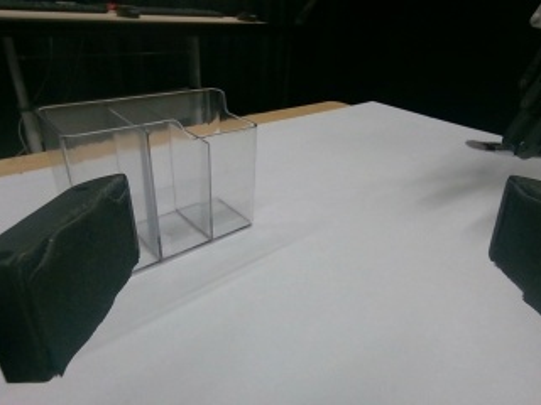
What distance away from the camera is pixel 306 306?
230 mm

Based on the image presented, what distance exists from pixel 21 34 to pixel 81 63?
91.1 centimetres

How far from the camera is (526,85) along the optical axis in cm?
35.6

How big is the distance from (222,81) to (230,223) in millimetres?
2385

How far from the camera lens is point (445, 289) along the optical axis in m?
0.248

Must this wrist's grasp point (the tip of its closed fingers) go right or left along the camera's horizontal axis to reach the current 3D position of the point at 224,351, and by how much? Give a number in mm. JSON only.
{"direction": "left", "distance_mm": 35}

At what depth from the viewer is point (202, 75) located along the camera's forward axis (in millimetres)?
2410

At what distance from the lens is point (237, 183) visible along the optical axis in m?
0.277

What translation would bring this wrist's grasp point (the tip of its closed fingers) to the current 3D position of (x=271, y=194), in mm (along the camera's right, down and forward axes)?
(-9, -3, 255)

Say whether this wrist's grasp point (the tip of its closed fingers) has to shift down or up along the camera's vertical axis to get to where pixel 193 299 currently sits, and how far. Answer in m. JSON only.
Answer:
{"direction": "down", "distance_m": 0.065}

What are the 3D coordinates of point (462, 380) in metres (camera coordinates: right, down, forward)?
(0.100, 0.093, 0.185)

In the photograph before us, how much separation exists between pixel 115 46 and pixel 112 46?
0.054 feet

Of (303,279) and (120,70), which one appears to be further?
(120,70)

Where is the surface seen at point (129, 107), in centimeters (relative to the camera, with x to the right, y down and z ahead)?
(-9.7, -6.6, 25.9)

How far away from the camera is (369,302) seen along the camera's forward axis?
0.767 feet

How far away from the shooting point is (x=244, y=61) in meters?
2.547

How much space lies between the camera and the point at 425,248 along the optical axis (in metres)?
0.291

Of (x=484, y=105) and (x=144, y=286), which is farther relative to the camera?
(x=484, y=105)

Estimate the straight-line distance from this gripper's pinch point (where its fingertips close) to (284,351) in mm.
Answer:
125

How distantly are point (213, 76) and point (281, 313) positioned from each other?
2.435m

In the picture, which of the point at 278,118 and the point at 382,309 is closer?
the point at 382,309

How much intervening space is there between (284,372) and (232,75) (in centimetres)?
255.0

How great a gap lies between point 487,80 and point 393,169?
715mm

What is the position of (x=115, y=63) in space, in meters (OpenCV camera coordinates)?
(-0.776, -0.702, 1.881)

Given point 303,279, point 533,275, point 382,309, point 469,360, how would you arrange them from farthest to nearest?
point 303,279 → point 382,309 → point 469,360 → point 533,275

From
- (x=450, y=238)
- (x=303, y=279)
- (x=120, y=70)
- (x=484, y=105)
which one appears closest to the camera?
(x=303, y=279)

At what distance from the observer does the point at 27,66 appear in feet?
5.476
